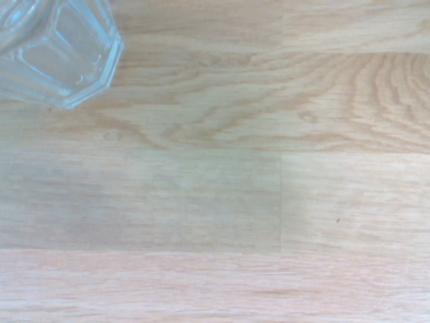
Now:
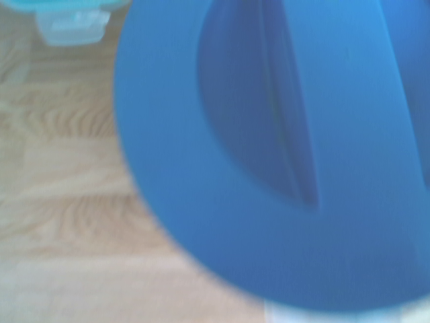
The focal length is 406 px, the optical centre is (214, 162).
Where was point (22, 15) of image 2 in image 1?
out of view
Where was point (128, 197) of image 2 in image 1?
out of view
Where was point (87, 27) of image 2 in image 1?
out of view
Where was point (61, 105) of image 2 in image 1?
out of view
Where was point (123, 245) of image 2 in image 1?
out of view
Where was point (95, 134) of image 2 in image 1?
out of view
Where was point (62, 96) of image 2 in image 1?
out of view
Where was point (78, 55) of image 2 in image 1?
out of view
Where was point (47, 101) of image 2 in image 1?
out of view
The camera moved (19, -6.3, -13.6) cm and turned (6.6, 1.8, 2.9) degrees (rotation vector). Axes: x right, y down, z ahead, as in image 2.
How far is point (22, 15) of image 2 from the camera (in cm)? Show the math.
Same point in image 1: out of view, so can't triangulate
Depth by eye ≈ 38.3 cm
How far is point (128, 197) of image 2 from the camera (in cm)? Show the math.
Same point in image 1: out of view, so can't triangulate
Depth by eye ≈ 35.4 cm
